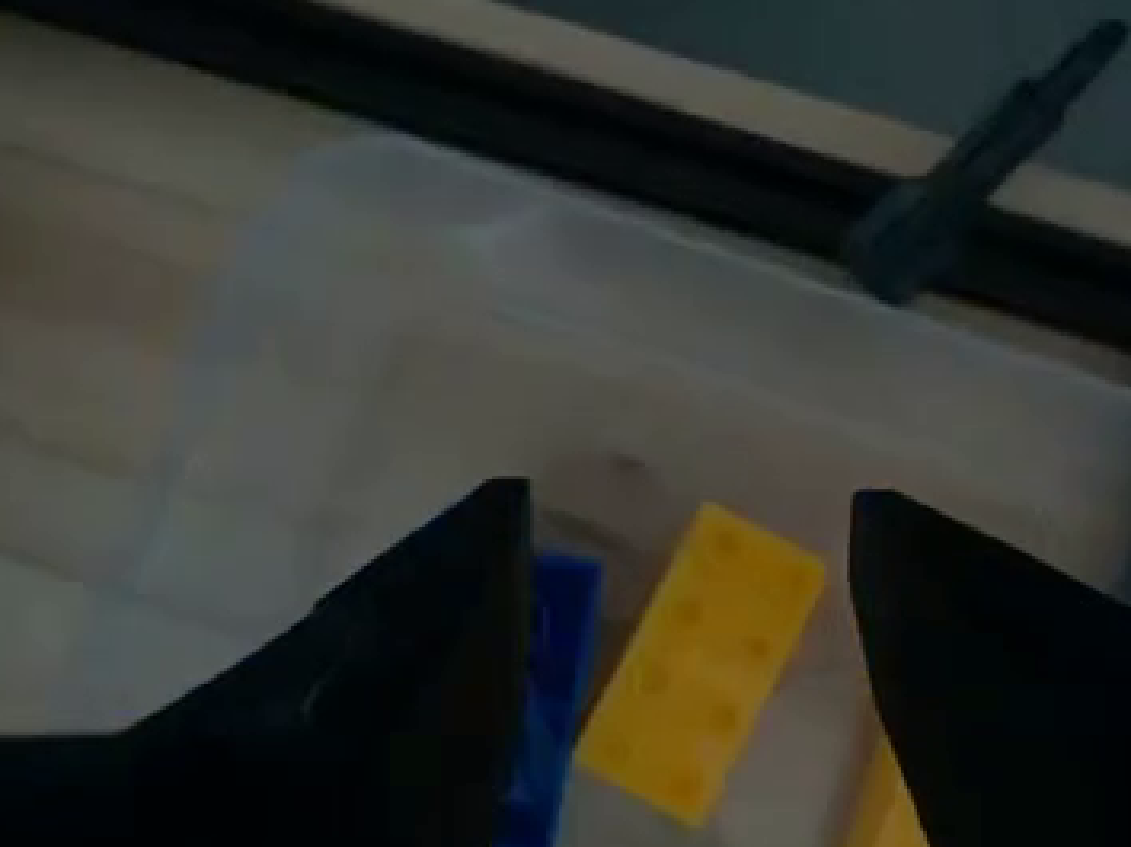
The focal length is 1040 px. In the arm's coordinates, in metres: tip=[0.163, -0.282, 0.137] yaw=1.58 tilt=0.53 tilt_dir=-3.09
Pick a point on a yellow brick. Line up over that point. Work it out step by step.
Yellow brick: pixel (739, 589)
Spot straight below the gripper: (661, 521)
Error right in the picture ≈ 0.016 m
Error up in the picture ≈ -0.014 m
Picture right, in the arm's axes = (cos(yaw), sin(yaw)) = (cos(1.58), sin(1.58)) = (-0.009, 1.000)
Picture up, in the arm's axes = (-sin(yaw), cos(yaw)) = (-1.000, -0.009)
Move = error right × picture right + error up × picture up = 0.016 × (-0.009, 1.000) + (-0.014) × (-1.000, -0.009) = (0.014, 0.016) m
New position = tip + move = (0.163, -0.282) + (0.014, 0.016) = (0.177, -0.266) m
Distance to move = √(0.014² + 0.016²) = 0.021 m
Lined up to begin with (within 0.02 m)? 0.021 ≥ 0.02, so no
